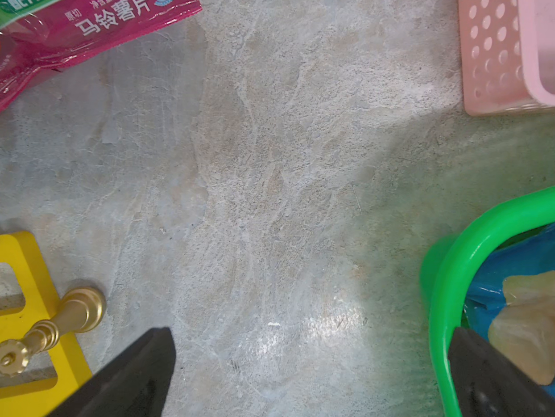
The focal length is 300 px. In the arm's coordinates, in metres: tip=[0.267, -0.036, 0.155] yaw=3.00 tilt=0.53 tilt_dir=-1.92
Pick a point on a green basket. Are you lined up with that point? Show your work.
Green basket: at (545, 208)
Spot straight below the gripper: (292, 243)
Error right in the image ≈ 0.129 m
Error up in the image ≈ 0.031 m
Image right, in the arm's axes = (cos(yaw), sin(yaw)) = (cos(3.00), sin(3.00)) = (-0.990, 0.141)
Image up, in the arm's axes = (-sin(yaw), cos(yaw)) = (-0.141, -0.990)
Move = error right × image right + error up × image up = 0.129 × (-0.990, 0.141) + 0.031 × (-0.141, -0.990) = (-0.132, -0.013) m
New position = tip + move = (0.267, -0.036) + (-0.132, -0.013) = (0.135, -0.049) m
Distance to move = √((-0.132)² + (-0.013)²) = 0.133 m
Lined up (within 0.02 m)? 0.133 ≥ 0.02, so no
